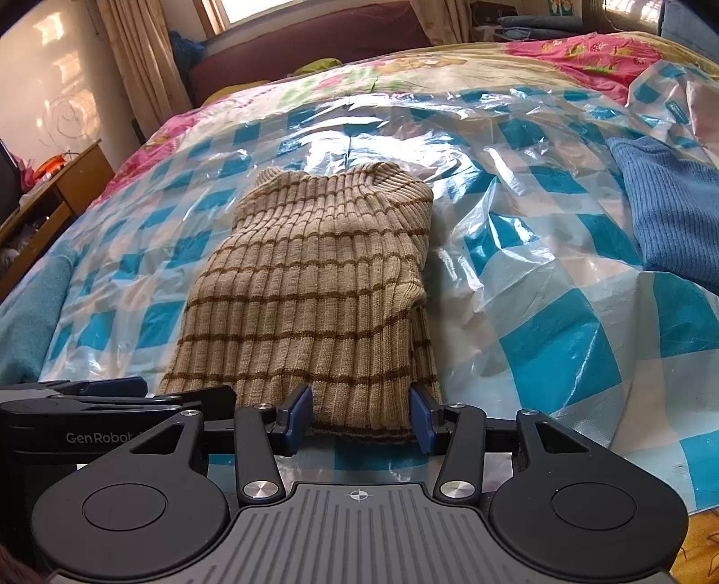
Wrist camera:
distance the point at (284, 213) and the point at (390, 393)
Report lengths in centimetres. Answer: About 19.5 cm, straight-line.
Which has more distance from the camera: the point at (367, 42) or the point at (284, 213)? Answer: The point at (367, 42) is farther.
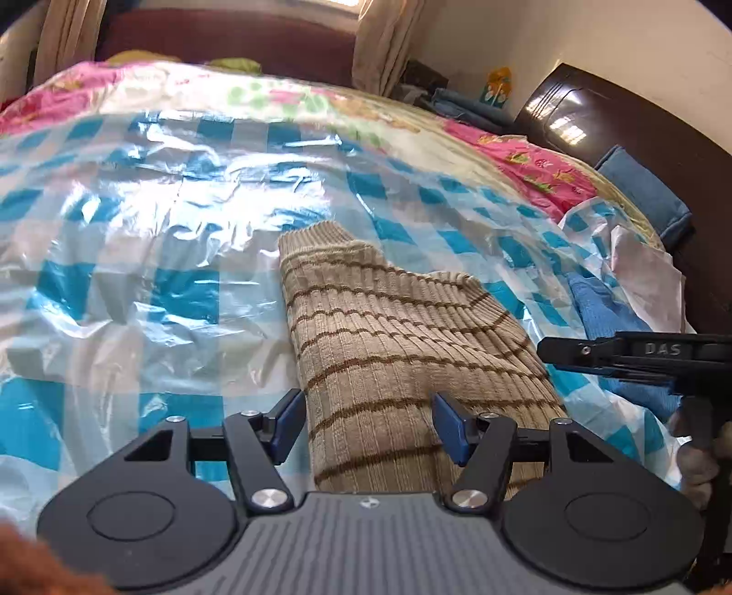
distance the small beige ribbed sweater at (394, 339) and the blue-and-white checked plastic sheet at (137, 256)
Report lengths in centimetres. Answer: About 21.8 cm, straight-line.
Which has more distance from the camera: the small beige ribbed sweater at (394, 339) or the blue knitted garment at (604, 316)? Answer: The blue knitted garment is farther.
